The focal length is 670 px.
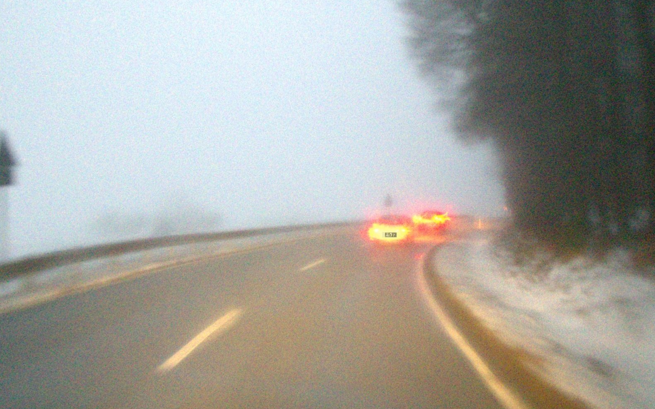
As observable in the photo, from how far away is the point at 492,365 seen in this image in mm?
7001

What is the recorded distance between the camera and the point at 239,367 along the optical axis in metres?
6.67

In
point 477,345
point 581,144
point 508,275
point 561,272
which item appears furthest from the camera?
point 581,144

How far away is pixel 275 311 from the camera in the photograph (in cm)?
1037

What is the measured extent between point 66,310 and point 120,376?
176 inches

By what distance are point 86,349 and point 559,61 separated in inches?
818

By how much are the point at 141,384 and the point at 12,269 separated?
21.5ft

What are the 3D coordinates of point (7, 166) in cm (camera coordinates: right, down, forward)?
(-610, -68, 1288)

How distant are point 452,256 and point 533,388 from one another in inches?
723

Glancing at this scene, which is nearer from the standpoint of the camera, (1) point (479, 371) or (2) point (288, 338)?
(1) point (479, 371)

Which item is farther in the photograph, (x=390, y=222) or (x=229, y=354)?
(x=390, y=222)

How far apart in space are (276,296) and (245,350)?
4836mm

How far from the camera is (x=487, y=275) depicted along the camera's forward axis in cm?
1933

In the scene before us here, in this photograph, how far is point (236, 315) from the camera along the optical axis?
1004 cm

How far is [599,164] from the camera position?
65.9ft

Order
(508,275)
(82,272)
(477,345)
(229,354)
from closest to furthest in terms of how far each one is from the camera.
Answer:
(229,354) → (477,345) → (82,272) → (508,275)

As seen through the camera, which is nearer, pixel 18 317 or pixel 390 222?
pixel 18 317

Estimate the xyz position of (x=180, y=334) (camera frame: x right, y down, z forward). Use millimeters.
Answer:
(-1825, 1543, 8339)

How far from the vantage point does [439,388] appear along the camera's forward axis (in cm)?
611

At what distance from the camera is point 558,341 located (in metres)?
8.65

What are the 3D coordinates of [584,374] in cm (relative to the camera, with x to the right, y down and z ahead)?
(255, 161, 659)

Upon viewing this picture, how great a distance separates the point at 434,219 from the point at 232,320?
1317 inches

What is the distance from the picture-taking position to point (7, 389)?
583 cm
